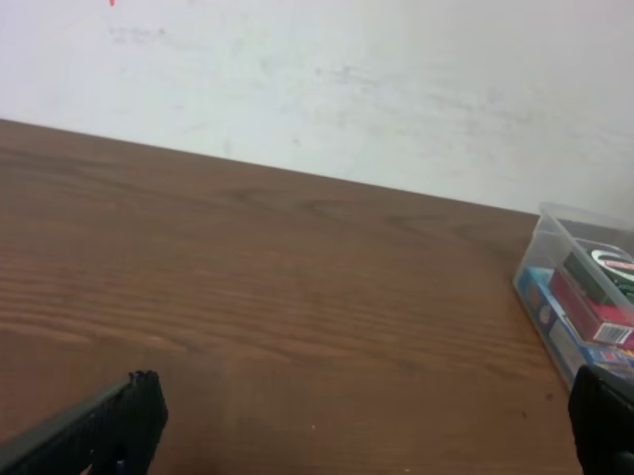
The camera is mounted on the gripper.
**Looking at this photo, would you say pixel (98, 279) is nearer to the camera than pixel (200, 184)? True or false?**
True

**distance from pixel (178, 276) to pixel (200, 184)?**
Approximately 177 mm

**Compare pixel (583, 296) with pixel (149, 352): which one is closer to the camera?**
Pixel (149, 352)

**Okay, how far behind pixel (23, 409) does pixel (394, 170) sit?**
Approximately 358 mm

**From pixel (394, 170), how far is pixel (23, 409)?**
Approximately 494 mm

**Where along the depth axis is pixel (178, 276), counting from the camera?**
Approximately 379 mm

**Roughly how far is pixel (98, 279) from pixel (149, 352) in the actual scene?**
Approximately 93 mm

